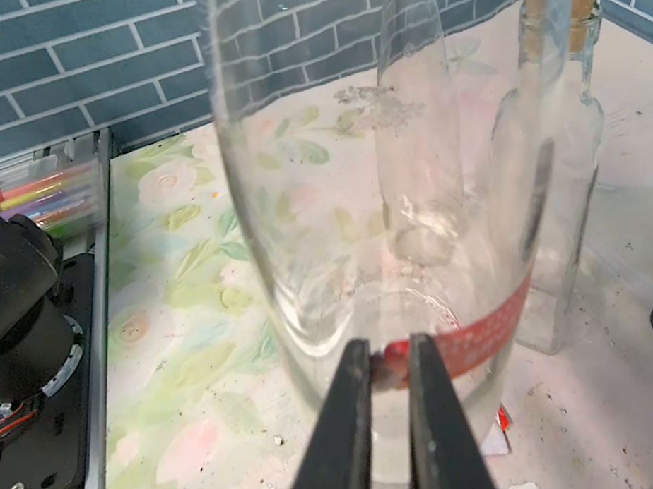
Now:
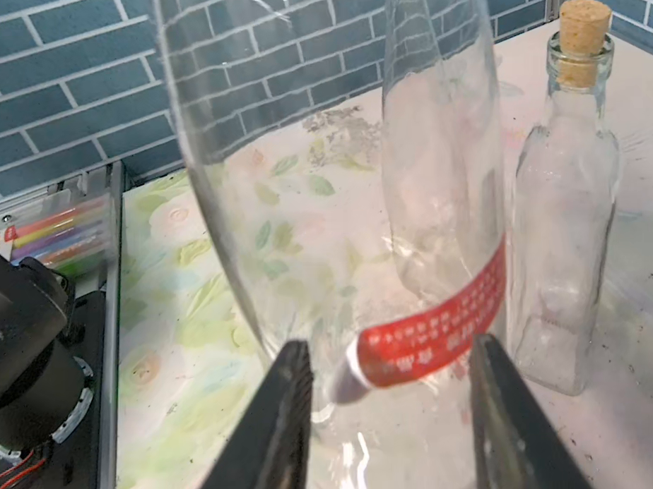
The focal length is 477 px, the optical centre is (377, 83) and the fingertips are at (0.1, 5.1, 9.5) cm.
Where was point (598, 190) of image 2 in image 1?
[581, 157]
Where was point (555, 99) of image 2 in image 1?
[538, 66]
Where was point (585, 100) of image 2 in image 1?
[572, 66]
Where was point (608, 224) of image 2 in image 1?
[589, 189]
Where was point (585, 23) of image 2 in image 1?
out of view
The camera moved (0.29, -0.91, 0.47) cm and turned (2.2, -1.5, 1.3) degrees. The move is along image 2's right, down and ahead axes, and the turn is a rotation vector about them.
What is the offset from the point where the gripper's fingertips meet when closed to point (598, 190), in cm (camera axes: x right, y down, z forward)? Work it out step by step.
In image 1: (581, 157)
Lens distortion: small
Corrected for the turn = (581, 157) rotated by (-2.2, 1.5, -1.3) degrees = (599, 172)
Disparity in y = 172 - 190 = -18 px
Pixels from centre = 172 - 83 = 89 px
Depth = (focal length * move down - pixels from centre * move ahead) / disparity = (477 * (-0.91) - 89 * 0.47) / (-18) = (-434.07 - 41.83) / (-18) = -475.9 / (-18) = 26.4 cm
Right of the camera: about 12.2 cm
Down from the camera: about 5.5 cm
Offset = (right, down, depth) - fingertips = (12.2, 5.5, 26.4) - (0.1, 5.1, 9.5) = (12.1, 0.4, 16.9) cm
Would the fingertips close on that exact spot? no
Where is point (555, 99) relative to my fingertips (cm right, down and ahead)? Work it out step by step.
In image 1: (538, 66)
Lens distortion: small, but non-square pixels can throw off triangulation
Estimated depth: about 24.8 cm
Right of the camera = (x - centre x) * depth / focal length = (555 - 377) * 24.8 / 477 = 9.3 cm
Down from the camera = (y - centre y) * depth / focal length = (99 - 83) * 24.8 / 477 = 0.8 cm
Offset = (right, down, depth) - fingertips = (9.3, 0.8, 24.8) - (0.1, 5.1, 9.5) = (9.2, -4.3, 15.3) cm
Would the fingertips close on that exact spot? no
